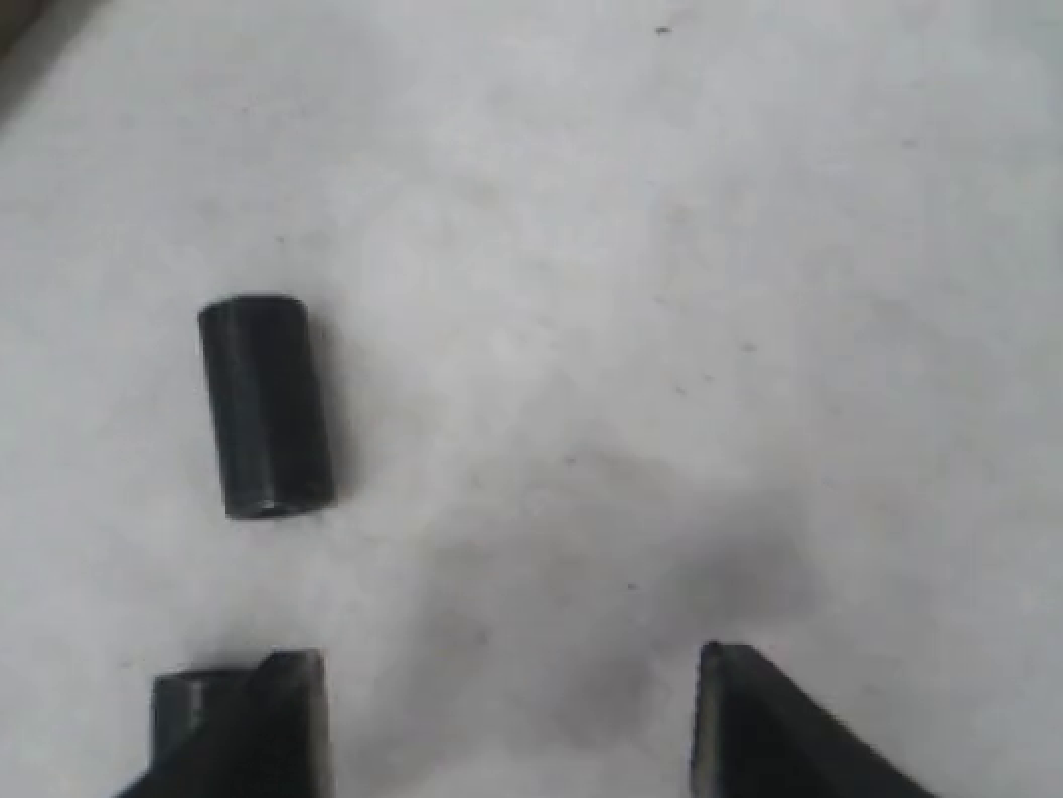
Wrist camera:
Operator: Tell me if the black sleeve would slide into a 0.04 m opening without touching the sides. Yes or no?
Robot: Yes.
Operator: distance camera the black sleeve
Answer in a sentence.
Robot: By my estimate, the black sleeve is 0.134 m from the camera.
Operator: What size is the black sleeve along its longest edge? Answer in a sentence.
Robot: The overall length of the black sleeve works out to 0.030 m.
